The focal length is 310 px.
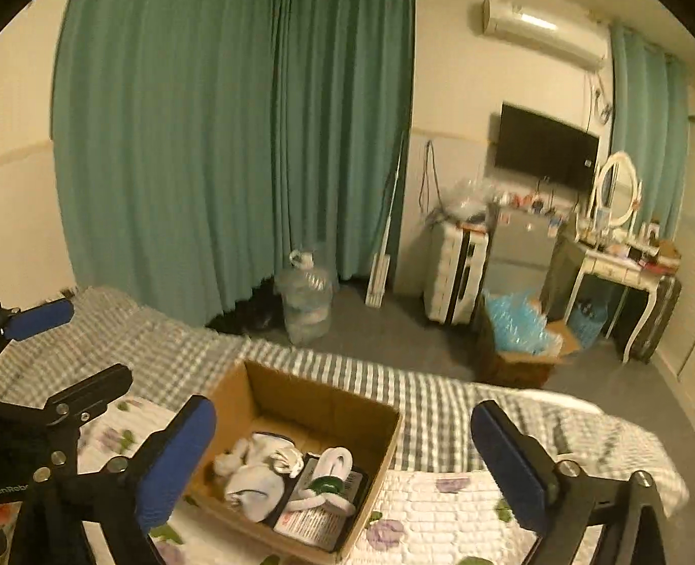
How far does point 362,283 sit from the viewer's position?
7.648 ft

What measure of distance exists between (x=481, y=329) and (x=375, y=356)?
1.989ft

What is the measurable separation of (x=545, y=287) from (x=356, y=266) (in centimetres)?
134.6

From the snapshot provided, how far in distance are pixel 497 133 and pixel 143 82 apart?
187.7cm

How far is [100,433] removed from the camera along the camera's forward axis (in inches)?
13.09

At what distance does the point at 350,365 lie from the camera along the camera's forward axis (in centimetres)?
52.1

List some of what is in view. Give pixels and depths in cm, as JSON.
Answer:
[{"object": "floral quilt", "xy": [447, 518], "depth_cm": 28.8}, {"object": "cardboard box", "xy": [386, 457], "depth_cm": 27.0}]

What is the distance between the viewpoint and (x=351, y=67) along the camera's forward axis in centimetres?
168.5

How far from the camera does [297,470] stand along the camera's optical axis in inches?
11.83

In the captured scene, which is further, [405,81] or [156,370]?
[405,81]

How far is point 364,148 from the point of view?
1.95 m

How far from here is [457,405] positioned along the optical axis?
0.45m

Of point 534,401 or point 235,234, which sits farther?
point 235,234

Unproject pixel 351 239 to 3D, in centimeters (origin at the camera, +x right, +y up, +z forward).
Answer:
(2.9, 30.4, 218.8)

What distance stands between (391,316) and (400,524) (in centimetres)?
170.1

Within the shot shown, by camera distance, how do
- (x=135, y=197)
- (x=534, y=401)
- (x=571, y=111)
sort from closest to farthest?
(x=534, y=401)
(x=135, y=197)
(x=571, y=111)

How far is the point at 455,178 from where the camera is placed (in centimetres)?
181.7

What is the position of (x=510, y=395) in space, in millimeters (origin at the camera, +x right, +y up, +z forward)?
(301, -200, 488)
